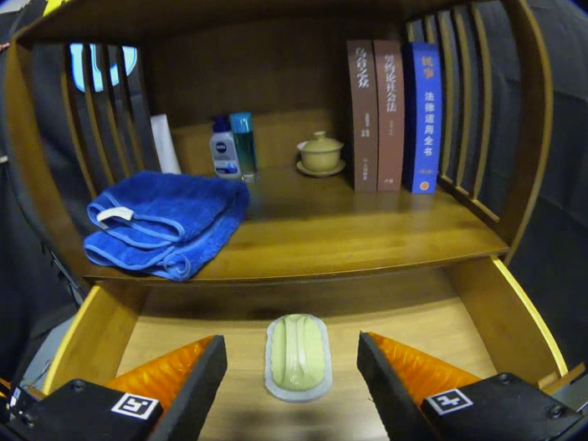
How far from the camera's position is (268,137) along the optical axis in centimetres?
52.4

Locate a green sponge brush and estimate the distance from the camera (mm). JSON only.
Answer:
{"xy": [299, 356], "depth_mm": 259}

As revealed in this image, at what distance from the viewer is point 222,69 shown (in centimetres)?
44.3

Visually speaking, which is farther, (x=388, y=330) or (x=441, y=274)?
(x=441, y=274)

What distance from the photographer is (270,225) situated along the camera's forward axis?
1.141 ft

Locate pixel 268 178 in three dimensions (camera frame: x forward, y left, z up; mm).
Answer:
(498, 46, 89)

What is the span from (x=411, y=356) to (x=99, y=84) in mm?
522

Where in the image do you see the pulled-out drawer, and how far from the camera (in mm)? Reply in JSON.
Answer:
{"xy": [507, 319], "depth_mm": 216}

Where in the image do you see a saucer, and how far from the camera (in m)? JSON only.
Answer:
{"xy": [324, 174], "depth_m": 0.463}

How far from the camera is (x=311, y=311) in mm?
351

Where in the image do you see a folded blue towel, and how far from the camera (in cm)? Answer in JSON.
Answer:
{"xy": [165, 222], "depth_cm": 27.1}

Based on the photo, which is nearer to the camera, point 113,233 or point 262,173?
point 113,233

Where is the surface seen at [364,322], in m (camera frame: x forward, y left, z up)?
(0.325, -0.092, -0.152)

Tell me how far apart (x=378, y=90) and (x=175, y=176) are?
0.319 m

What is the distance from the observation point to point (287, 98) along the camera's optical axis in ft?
1.576

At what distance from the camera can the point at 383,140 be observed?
36.5cm

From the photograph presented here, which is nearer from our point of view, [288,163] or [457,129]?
[457,129]

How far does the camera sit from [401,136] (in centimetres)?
35.8

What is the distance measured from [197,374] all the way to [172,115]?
55.5 centimetres

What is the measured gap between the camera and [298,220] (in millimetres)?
353

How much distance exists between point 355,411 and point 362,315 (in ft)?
0.494
